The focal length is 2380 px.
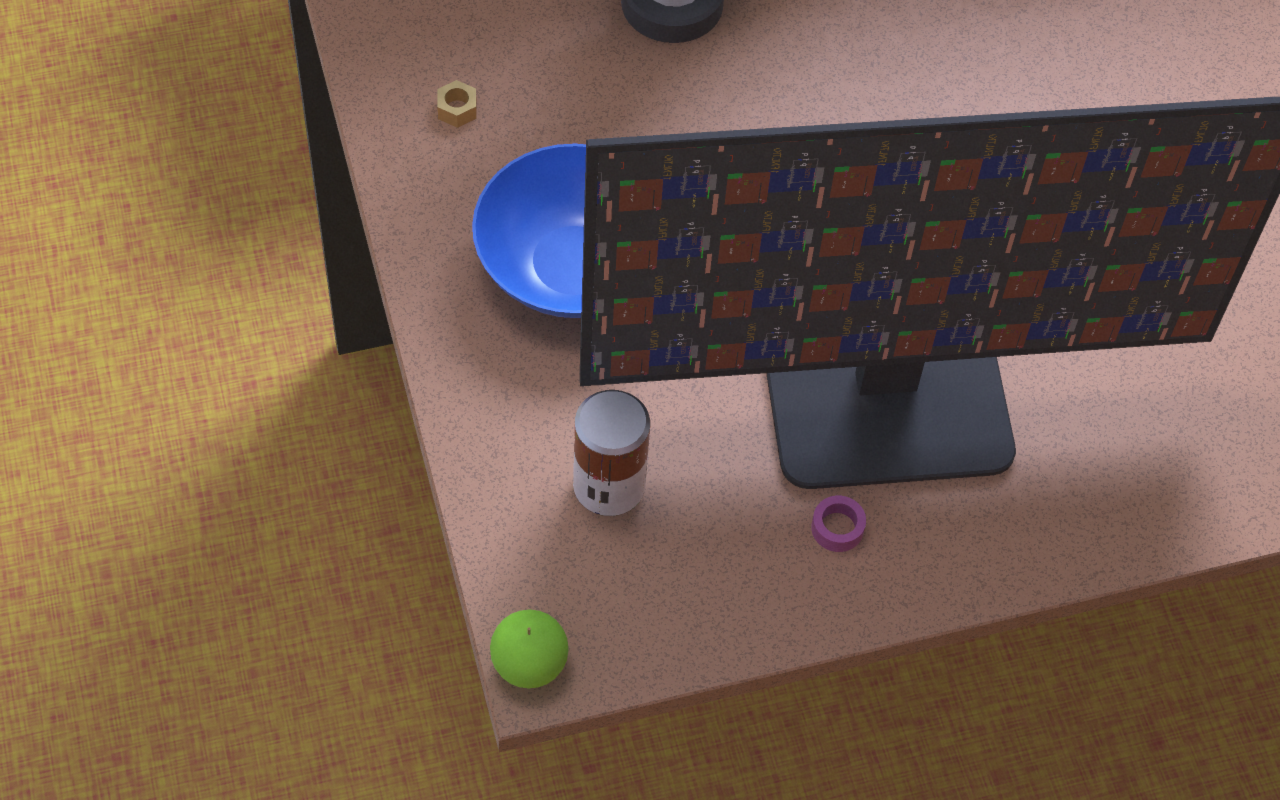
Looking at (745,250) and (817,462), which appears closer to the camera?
(745,250)

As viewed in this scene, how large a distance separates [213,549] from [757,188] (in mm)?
1380

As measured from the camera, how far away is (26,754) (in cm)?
291.5

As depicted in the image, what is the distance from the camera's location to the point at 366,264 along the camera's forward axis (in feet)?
10.02

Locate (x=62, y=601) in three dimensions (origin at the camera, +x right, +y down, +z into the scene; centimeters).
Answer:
(-73.3, 25.6, 302.0)

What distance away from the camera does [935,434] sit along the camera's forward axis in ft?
7.24

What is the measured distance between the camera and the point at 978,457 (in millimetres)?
2197

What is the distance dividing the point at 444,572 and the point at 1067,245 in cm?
125.9

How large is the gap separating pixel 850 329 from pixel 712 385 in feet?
0.61

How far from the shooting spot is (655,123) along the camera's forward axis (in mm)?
2390

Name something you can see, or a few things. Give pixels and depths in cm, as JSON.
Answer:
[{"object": "monitor", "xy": [916, 264], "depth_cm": 202.1}]

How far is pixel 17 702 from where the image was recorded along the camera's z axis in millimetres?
2949

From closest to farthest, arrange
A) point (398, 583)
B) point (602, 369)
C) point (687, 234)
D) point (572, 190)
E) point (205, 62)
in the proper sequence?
point (687, 234)
point (602, 369)
point (572, 190)
point (398, 583)
point (205, 62)

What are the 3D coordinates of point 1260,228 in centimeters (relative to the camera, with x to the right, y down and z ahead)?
(52.9, -14.6, 203.0)

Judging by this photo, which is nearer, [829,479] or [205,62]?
[829,479]

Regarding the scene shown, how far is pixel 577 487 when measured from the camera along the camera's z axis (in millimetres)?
2148

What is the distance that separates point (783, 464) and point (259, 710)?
103.1 cm

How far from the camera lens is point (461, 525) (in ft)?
7.06
